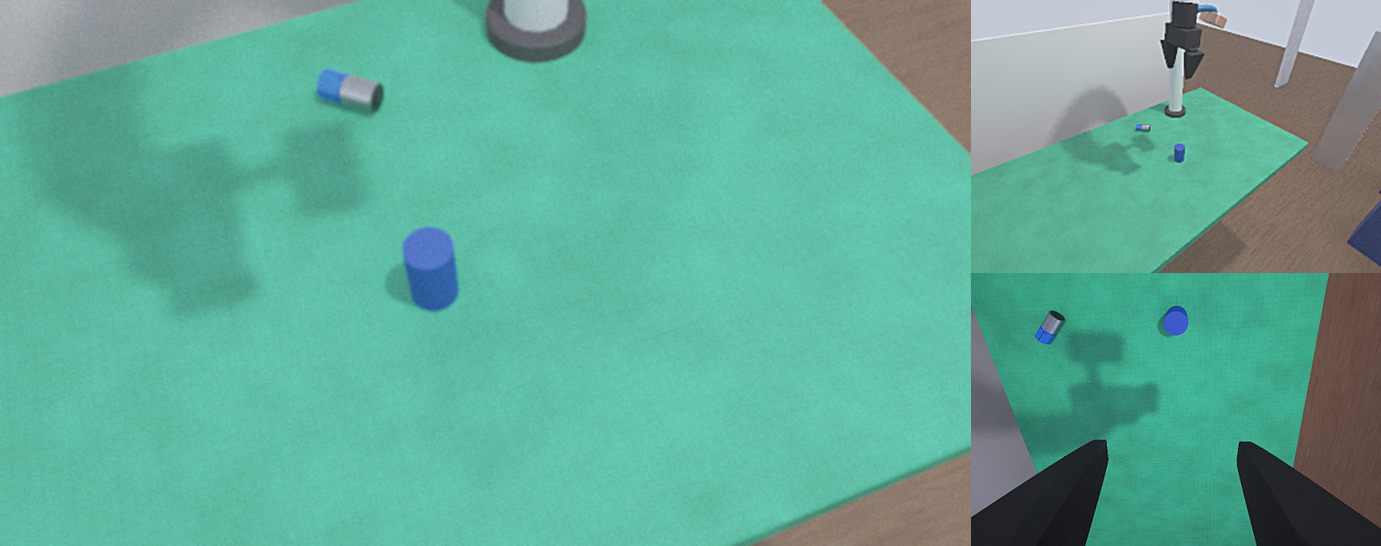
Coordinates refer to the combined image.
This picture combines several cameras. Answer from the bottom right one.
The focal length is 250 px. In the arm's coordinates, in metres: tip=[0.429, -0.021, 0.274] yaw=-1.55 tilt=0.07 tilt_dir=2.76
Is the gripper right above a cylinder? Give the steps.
Cylinder: at (1176, 320)
Spot straight below the gripper: (1178, 333)
Offset right in the image ≈ -0.004 m
Offset up in the image ≈ 0.018 m
Image right, in the arm's axes = (cos(yaw), sin(yaw)) = (cos(-1.55), sin(-1.55)) = (0.021, -1.000)
Image up, in the arm's axes = (-sin(yaw), cos(yaw)) = (1.000, 0.021)
Move = offset right × image right + offset up × image up = -0.004 × (0.021, -1.000) + 0.018 × (1.000, 0.021) = (0.018, 0.004) m
Target = tip + move = (0.429, -0.021) + (0.018, 0.004) = (0.447, -0.017) m
Length of the move = √(0.018² + 0.004²) = 0.018 m
Lined up (within 0.02 m)? 0.018 < 0.02, so yes
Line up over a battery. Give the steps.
Battery: at (1049, 327)
Spot straight below the gripper: (1178, 333)
Offset right in the image ≈ -0.201 m
Offset up in the image ≈ -0.002 m
Image right, in the arm's axes = (cos(yaw), sin(yaw)) = (cos(-1.55), sin(-1.55)) = (0.021, -1.000)
Image up, in the arm's axes = (-sin(yaw), cos(yaw)) = (1.000, 0.021)
Move = offset right × image right + offset up × image up = -0.201 × (0.021, -1.000) + (-0.002) × (1.000, 0.021) = (-0.006, 0.201) m
Target = tip + move = (0.429, -0.021) + (-0.006, 0.201) = (0.423, 0.180) m
Length of the move = √((-0.006)² + 0.201²) = 0.201 m
Lined up to begin with (within 0.02 m)? 0.201 ≥ 0.02, so no
